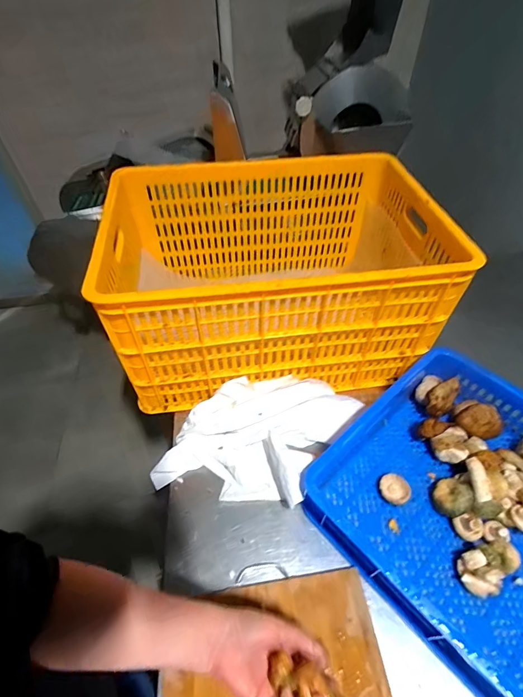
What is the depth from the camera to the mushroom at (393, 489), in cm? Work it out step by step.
Edge pixels: (378, 489), (411, 489)
Physical size parallel to the image plane ≈ 5.4 cm
Size in the image = 411 - 378 = 33 px
Focal length ≈ 360 px
Depth = focal length * physical size / size in the image = 360 * 5.4 / 33 = 58.9 cm
